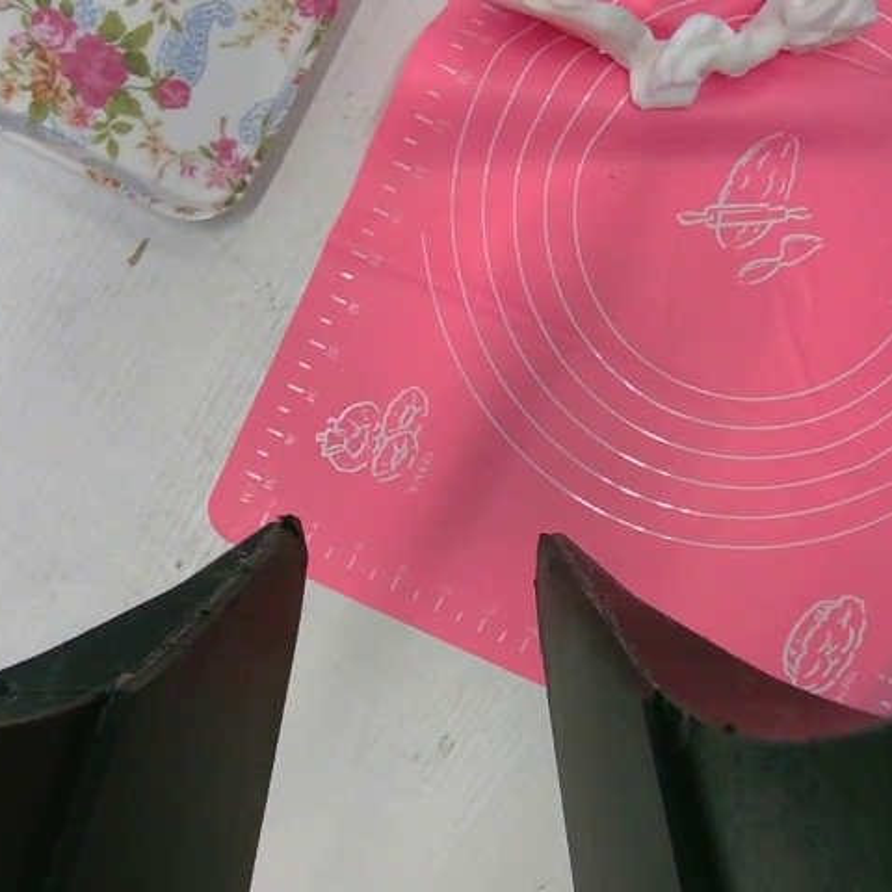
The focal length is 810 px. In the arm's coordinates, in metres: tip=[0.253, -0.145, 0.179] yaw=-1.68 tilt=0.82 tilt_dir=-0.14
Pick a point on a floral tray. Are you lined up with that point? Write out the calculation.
Floral tray: pixel (144, 88)
Where the gripper would land if it went straight down: (421, 470)
Error right in the image: about -0.107 m
Error up in the image: about 0.146 m
Image right, in the arm's axes = (cos(yaw), sin(yaw)) = (cos(-1.68), sin(-1.68)) = (-0.109, -0.994)
Image up, in the arm's axes = (-sin(yaw), cos(yaw)) = (0.994, -0.109)
Move = error right * image right + error up * image up = -0.107 * (-0.109, -0.994) + 0.146 * (0.994, -0.109) = (0.157, 0.090) m
Goal = tip + move = (0.253, -0.145) + (0.157, 0.090) = (0.410, -0.055) m
Distance to move = sqrt(0.157^2 + 0.090^2) = 0.181 m
Lined up (within 0.02 m)? 0.181 >= 0.02, so no
